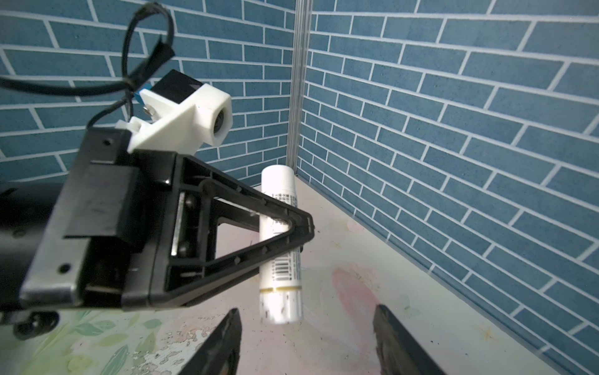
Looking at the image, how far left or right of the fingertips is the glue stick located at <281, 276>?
left: 1 cm

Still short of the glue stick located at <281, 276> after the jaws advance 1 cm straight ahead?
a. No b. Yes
b. Yes

